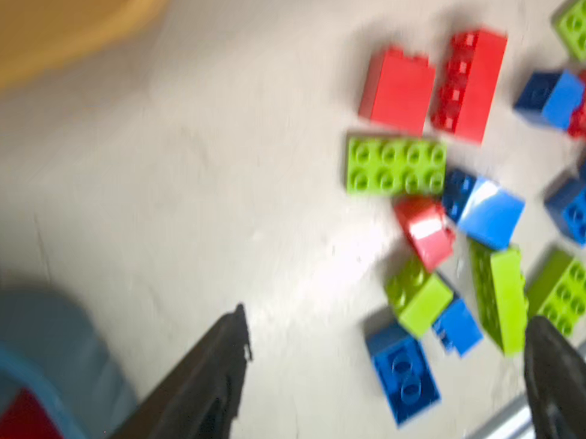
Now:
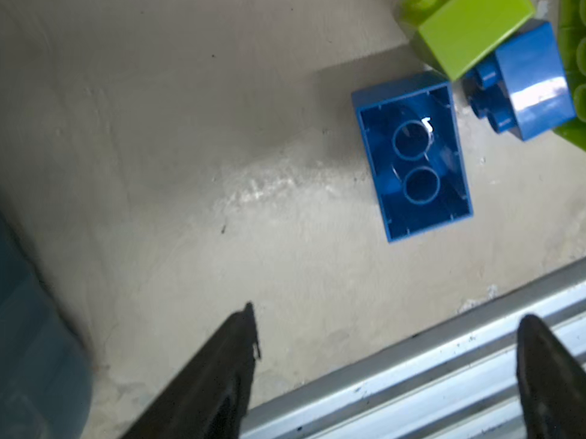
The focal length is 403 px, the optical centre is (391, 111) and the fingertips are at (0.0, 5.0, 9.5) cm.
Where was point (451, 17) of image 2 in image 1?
[413, 310]
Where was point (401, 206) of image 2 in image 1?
[401, 406]
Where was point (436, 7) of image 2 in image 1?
[405, 306]
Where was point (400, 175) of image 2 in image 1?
[398, 389]
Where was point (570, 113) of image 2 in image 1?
[483, 335]
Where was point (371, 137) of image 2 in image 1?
[381, 371]
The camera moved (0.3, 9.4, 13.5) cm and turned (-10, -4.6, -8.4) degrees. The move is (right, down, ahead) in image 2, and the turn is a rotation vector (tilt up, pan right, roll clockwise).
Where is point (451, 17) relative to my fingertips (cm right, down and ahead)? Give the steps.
Same point in image 1: (413, 310)
Lens distortion: small, but non-square pixels can throw off triangulation
Depth by eye ≈ 11.8 cm
Right of the camera ≈ 1.8 cm
Down from the camera ≈ -2.6 cm
Offset = (right, down, depth) - fingertips = (1.8, -2.6, 11.8) - (0.0, 5.0, 9.5) = (1.8, -7.6, 2.3) cm
Between the fingers? no
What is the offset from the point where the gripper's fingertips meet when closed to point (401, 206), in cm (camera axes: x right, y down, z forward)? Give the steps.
Same point in image 1: (401, 406)
Lens distortion: small, but non-square pixels can throw off triangulation
Depth by eye ≈ 14.3 cm
Right of the camera ≈ 0.4 cm
Down from the camera ≈ 3.2 cm
Offset = (right, down, depth) - fingertips = (0.4, 3.2, 14.3) - (0.0, 5.0, 9.5) = (0.4, -1.8, 4.8) cm
Between the fingers? no
